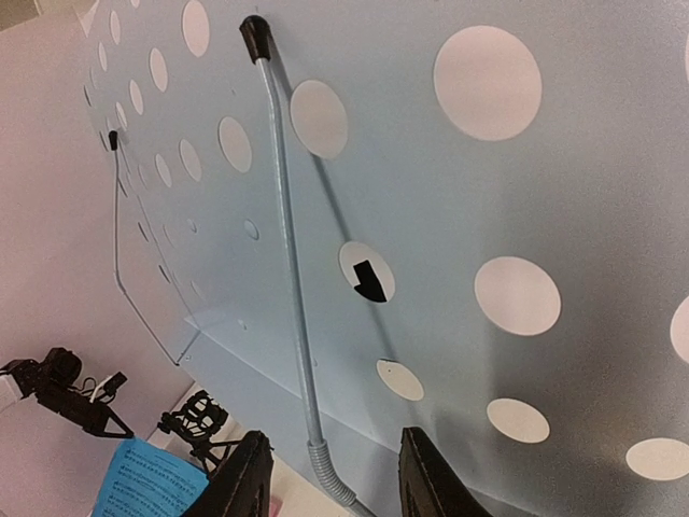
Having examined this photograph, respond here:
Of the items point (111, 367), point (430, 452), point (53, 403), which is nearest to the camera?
point (430, 452)

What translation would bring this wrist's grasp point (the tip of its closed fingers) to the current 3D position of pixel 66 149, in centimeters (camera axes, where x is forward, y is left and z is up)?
(50.7, 55.7, 27.9)

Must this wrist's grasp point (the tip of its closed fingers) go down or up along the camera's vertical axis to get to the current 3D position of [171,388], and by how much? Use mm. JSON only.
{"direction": "down", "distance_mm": 277}

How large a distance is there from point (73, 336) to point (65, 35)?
0.651 m

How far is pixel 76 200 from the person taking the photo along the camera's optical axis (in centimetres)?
63.3

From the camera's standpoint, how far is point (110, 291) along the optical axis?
711mm

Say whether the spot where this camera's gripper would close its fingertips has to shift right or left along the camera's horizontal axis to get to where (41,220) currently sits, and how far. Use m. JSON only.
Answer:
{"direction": "left", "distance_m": 0.584}

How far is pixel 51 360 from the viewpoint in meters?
0.552

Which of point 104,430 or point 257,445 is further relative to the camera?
point 104,430

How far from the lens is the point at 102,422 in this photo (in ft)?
1.859

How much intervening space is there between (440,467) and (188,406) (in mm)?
574

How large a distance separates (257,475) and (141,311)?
82.1 centimetres

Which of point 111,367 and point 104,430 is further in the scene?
point 111,367

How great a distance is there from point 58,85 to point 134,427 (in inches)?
31.28

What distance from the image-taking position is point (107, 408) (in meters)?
0.579

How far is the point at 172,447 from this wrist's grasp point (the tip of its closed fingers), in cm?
83.5

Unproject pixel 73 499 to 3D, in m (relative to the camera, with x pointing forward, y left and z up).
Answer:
(0.582, 0.612, -0.557)

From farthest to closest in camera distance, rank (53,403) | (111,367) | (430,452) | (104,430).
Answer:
(111,367) > (104,430) > (53,403) > (430,452)

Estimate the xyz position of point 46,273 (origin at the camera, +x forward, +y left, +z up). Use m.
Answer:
(0.584, 0.580, -0.027)

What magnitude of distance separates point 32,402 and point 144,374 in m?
0.290

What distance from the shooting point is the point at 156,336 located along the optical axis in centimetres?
81.1

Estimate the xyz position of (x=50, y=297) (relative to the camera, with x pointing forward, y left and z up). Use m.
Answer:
(0.590, 0.578, -0.077)

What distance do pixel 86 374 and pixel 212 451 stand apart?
32.5cm

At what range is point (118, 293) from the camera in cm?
73.0

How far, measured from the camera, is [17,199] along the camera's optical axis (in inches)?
20.57

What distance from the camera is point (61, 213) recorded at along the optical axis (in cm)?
60.7

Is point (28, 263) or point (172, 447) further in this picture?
point (172, 447)
